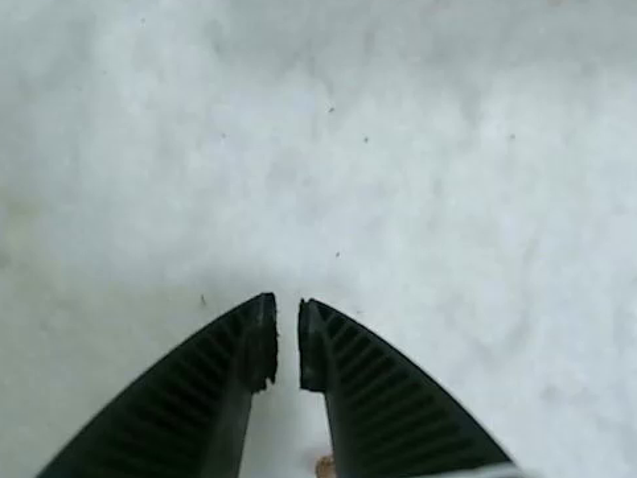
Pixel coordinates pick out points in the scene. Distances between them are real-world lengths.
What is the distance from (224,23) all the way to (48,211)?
6.2cm

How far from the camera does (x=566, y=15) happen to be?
142 mm

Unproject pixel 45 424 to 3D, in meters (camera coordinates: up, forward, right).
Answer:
(-0.042, 0.137, -0.062)

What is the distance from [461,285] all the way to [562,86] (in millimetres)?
53

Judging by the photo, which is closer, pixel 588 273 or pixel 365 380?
pixel 365 380

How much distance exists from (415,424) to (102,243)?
8.7 centimetres

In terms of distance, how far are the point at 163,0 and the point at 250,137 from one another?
0.134 ft

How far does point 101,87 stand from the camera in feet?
0.478

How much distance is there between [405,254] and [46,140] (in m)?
0.090

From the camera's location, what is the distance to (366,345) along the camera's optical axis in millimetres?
113

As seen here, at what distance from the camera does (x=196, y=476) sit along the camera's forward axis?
0.084 meters

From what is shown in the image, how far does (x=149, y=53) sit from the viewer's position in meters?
0.146

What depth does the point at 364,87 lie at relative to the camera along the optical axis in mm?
143

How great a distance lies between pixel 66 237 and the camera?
142 millimetres

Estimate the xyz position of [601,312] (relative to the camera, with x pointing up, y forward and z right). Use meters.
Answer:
(-0.017, 0.134, 0.064)

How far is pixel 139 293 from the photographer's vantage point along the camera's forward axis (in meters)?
0.139

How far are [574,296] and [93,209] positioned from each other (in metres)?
0.114

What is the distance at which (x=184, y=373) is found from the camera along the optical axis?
0.105 meters

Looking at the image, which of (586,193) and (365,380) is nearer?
(365,380)

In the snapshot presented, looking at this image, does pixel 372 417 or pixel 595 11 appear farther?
pixel 595 11

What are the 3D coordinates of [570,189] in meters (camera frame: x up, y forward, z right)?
(0.012, 0.138, 0.058)
